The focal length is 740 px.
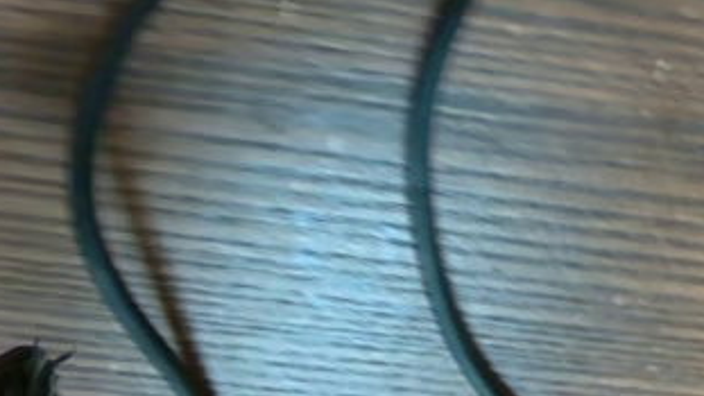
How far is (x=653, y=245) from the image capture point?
4.99 inches

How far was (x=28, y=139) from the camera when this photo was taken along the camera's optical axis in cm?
12.2

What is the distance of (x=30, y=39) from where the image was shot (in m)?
0.114

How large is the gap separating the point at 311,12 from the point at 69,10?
0.036m

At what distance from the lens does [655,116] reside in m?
0.115

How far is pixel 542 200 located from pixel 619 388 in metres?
0.046

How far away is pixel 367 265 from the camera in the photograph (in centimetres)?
13.1

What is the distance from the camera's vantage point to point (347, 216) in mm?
126

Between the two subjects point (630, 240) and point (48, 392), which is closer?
point (48, 392)

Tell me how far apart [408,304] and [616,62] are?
0.056m

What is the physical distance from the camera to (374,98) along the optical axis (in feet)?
0.380

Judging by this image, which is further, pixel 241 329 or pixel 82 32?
pixel 241 329

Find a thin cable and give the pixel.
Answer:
(417, 157)

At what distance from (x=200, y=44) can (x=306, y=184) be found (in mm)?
28

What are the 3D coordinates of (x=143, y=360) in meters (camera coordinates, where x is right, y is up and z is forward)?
(-0.038, -0.030, 0.143)

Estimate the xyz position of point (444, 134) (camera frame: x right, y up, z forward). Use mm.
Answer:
(15, 10, 118)

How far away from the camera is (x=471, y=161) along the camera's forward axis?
12.1 cm

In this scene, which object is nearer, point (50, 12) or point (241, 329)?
point (50, 12)
